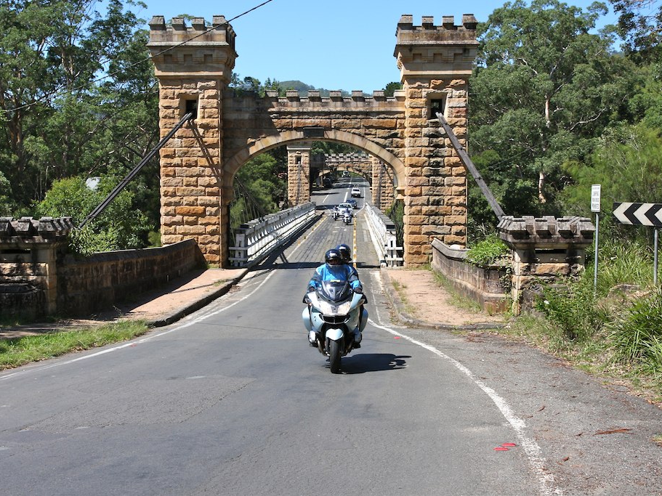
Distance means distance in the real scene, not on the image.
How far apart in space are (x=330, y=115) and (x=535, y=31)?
97.8ft

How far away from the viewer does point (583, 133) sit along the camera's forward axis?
50.6 m

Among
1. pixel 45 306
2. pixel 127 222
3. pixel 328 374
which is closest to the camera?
pixel 328 374

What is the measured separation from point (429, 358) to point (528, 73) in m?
43.3

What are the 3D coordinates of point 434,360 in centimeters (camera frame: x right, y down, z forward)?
(134, 145, 1033)

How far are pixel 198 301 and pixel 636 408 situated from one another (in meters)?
13.0

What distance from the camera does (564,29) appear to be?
5124 cm

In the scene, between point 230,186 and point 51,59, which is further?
point 51,59

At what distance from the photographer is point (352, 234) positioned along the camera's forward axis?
1871 inches

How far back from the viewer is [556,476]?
5.25 meters

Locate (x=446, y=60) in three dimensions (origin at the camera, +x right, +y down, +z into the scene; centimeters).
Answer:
(385, -625, 2674)

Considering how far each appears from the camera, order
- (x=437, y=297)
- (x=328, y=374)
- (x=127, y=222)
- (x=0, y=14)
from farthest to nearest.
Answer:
(x=0, y=14) > (x=127, y=222) > (x=437, y=297) > (x=328, y=374)

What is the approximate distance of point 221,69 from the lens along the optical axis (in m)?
26.6

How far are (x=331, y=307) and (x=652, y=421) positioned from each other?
3.97 meters

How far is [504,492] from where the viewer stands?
4.92 m

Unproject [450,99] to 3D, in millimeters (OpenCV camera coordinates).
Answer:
(4020, -4971, 26914)

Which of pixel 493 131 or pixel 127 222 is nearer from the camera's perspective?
pixel 127 222

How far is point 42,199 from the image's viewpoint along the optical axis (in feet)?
141

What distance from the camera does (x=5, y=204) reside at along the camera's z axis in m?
34.4

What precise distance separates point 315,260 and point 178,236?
22.9ft

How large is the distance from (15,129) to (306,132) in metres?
22.0

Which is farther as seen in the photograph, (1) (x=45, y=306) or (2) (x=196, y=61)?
(2) (x=196, y=61)

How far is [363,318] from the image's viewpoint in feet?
33.2
